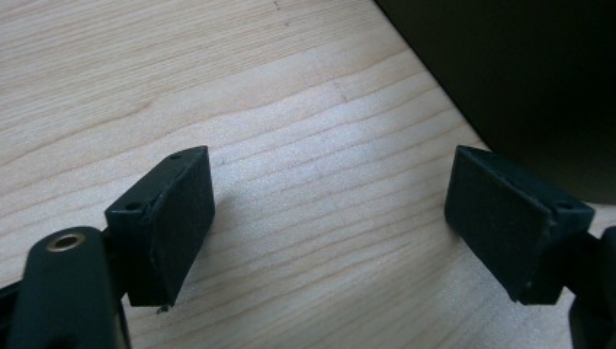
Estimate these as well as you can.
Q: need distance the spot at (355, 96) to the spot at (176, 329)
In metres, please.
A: around 0.098 m
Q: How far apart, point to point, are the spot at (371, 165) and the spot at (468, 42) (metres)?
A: around 0.050 m
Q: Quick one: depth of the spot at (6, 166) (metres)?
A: around 0.109 m
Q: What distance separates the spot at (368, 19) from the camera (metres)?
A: around 0.139 m
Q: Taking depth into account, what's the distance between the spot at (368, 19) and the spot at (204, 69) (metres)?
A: around 0.075 m
